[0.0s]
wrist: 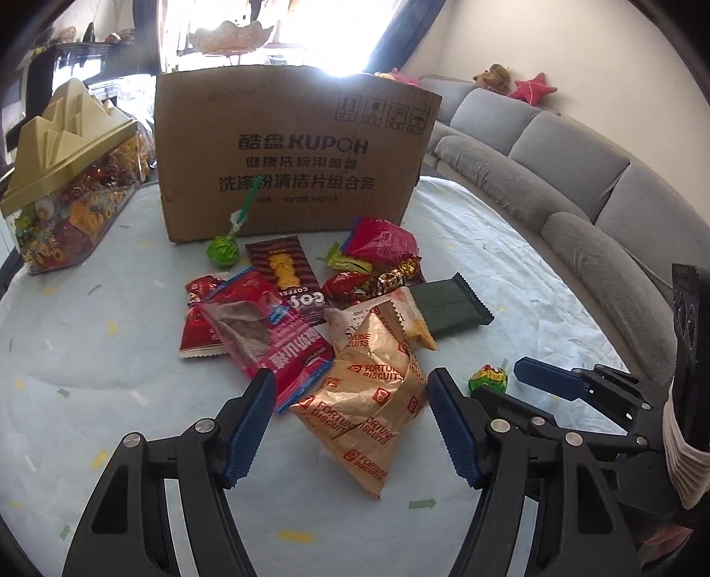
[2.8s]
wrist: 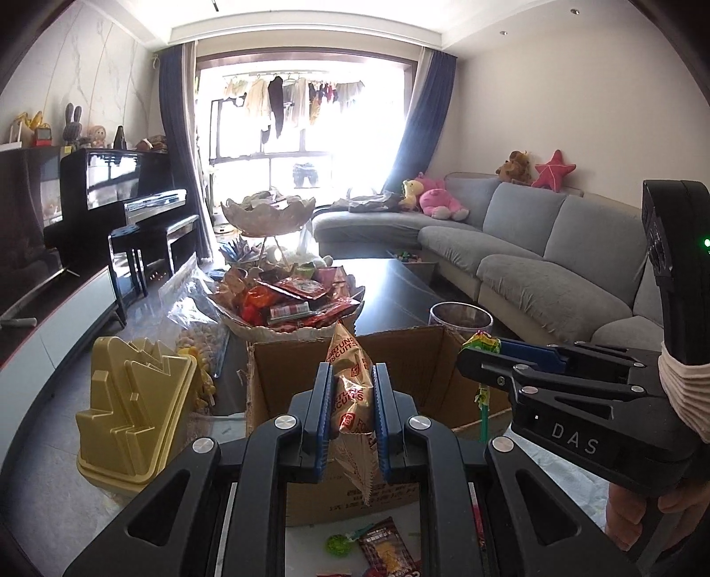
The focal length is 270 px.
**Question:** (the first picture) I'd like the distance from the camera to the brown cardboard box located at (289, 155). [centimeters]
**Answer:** 18.5

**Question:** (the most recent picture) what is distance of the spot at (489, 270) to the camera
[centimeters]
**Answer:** 117.3

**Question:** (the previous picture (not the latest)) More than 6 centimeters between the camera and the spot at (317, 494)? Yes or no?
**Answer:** yes

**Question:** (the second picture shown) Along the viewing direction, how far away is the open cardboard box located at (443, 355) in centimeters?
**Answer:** 32.9

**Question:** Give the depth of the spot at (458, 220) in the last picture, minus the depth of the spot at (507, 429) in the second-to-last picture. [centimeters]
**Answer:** 205.8

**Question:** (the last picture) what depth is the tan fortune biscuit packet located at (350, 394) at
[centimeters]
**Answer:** 10.8

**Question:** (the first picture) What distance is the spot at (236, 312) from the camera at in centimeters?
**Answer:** 14.1

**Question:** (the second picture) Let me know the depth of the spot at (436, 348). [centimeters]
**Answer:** 33.2

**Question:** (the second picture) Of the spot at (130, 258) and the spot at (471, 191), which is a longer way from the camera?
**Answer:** spot at (471, 191)

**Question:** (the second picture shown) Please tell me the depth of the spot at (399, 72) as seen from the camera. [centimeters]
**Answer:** 228.1

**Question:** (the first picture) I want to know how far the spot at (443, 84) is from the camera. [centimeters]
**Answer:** 178.0

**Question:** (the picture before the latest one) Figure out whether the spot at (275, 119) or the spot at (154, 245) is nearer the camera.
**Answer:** spot at (275, 119)

